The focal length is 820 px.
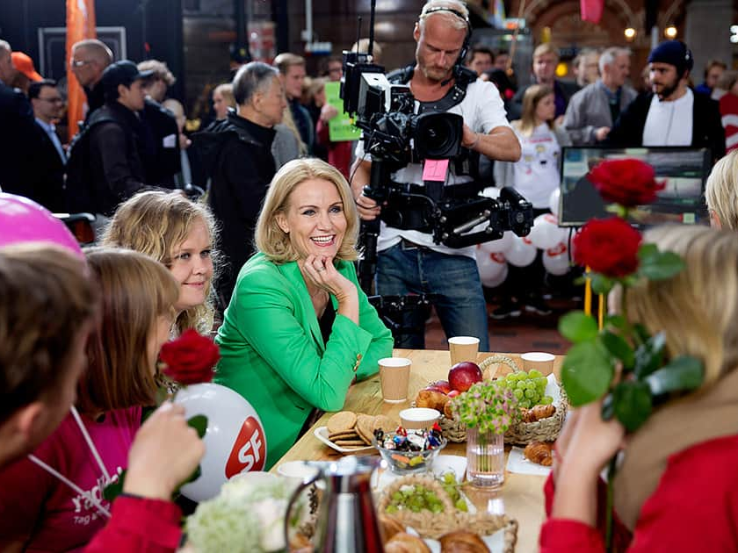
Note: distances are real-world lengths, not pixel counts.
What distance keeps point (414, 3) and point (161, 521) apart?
35.2 feet

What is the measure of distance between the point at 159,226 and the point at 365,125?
92cm

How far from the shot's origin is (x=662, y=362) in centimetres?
105

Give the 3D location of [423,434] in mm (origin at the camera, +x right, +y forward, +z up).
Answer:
(118, 1759, -339)

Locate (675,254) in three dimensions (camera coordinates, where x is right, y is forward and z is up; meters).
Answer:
(0.38, 1.02, 0.03)

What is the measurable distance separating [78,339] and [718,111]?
4465 millimetres

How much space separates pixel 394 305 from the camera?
3.04 m

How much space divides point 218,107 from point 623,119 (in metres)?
3.44

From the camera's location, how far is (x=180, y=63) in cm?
904

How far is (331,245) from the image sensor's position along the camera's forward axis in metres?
2.56

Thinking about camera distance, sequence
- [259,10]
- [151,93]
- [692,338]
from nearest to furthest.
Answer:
[692,338] < [151,93] < [259,10]

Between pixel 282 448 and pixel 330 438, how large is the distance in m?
0.47

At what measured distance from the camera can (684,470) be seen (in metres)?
1.04

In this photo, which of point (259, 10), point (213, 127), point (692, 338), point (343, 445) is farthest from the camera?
point (259, 10)

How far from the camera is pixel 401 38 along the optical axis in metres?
11.0

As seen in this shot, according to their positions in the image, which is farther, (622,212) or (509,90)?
(509,90)

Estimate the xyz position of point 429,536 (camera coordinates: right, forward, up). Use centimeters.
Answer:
(10, 138, -44)

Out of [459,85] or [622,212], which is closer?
[622,212]

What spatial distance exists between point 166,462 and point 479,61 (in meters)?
6.36

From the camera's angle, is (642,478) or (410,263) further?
(410,263)

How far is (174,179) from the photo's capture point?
6365 millimetres

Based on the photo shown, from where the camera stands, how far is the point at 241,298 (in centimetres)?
234

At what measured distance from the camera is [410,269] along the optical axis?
3208 millimetres
